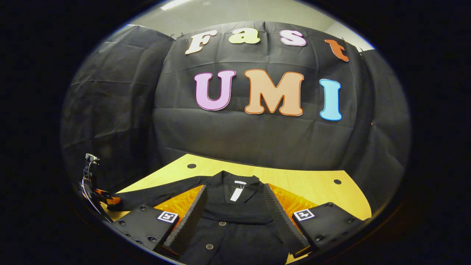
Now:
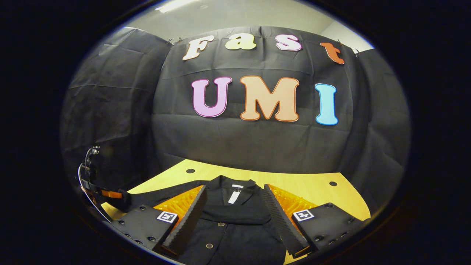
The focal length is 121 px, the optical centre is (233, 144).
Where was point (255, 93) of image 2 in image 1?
[260, 87]
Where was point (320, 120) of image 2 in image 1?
[324, 115]
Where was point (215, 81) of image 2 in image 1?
[219, 74]
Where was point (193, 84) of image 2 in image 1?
[196, 77]
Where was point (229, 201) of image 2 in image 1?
[232, 198]
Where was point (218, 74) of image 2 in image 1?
[222, 67]
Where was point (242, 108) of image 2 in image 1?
[246, 101]
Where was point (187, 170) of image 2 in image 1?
[188, 166]
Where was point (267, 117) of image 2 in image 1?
[271, 110]
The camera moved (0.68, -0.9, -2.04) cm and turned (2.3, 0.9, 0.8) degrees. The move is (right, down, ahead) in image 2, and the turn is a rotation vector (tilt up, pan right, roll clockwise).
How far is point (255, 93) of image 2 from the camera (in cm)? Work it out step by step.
Match in image 1: (260, 87)
Lens distortion: too large to triangulate
Estimated depth: about 66.4 cm
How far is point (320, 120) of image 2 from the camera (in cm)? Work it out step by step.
Match in image 1: (324, 115)
Lens distortion: too large to triangulate
Estimated depth: about 59.1 cm
